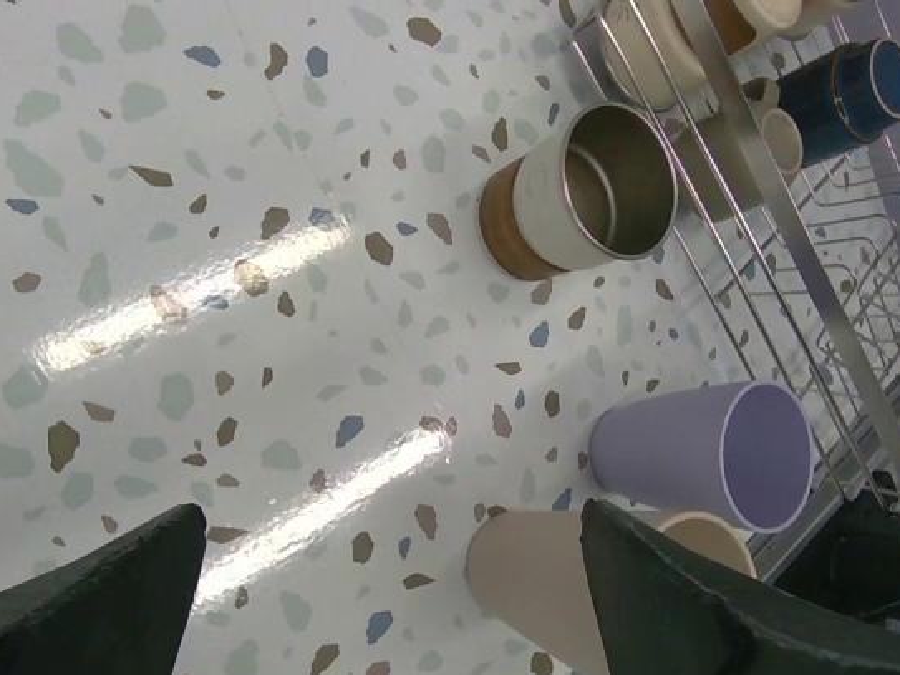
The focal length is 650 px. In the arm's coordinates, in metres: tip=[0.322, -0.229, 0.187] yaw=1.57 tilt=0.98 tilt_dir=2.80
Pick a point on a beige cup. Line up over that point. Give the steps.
Beige cup: pixel (527, 579)
Spot straight below the gripper: (240, 474)
Gap right in the picture ≈ 0.120 m
Gap up in the picture ≈ -0.048 m
Picture right, in the arm's axes = (cos(yaw), sin(yaw)) = (cos(1.57), sin(1.57)) = (0.001, 1.000)
Picture up, in the arm's axes = (-sin(yaw), cos(yaw)) = (-1.000, 0.001)
Move = gap right × picture right + gap up × picture up = 0.120 × (0.001, 1.000) + (-0.048) × (-1.000, 0.001) = (0.048, 0.120) m
Goal = tip + move = (0.322, -0.229) + (0.048, 0.120) = (0.370, -0.109) m
Distance to move = √(0.048² + 0.120²) = 0.129 m
Lined up already (within 0.02 m)? 0.129 ≥ 0.02, so no
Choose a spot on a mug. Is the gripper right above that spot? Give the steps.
Mug: pixel (590, 199)
Spot straight below the gripper: (240, 474)
Gap right in the picture ≈ 0.188 m
Gap up in the picture ≈ 0.156 m
Picture right, in the arm's axes = (cos(yaw), sin(yaw)) = (cos(1.57), sin(1.57)) = (0.001, 1.000)
Picture up, in the arm's axes = (-sin(yaw), cos(yaw)) = (-1.000, 0.001)
Move = gap right × picture right + gap up × picture up = 0.188 × (0.001, 1.000) + 0.156 × (-1.000, 0.001) = (-0.156, 0.188) m
Goal = tip + move = (0.322, -0.229) + (-0.156, 0.188) = (0.166, -0.041) m
Distance to move = √((-0.156)² + 0.188²) = 0.244 m
Lined up (within 0.02 m)? 0.244 ≥ 0.02, so no
